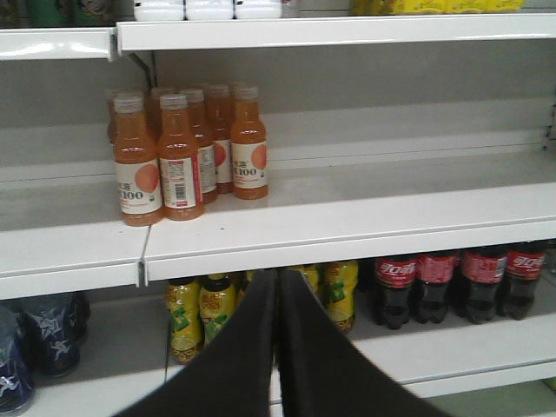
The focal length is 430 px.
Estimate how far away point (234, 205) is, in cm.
75.3
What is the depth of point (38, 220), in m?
0.709
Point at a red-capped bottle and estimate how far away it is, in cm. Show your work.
Position in the image: (526, 255)
Endpoints: (505, 273), (537, 281)
Size in the image = sqrt((537 - 505)^2 + (281 - 273)^2) = 33 px
Actual size ≈ 6.6 cm
Distance = focal length * actual size / size in the image = 430 * 6.6 / 33 = 86.0 cm
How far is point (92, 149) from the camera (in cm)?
85.4
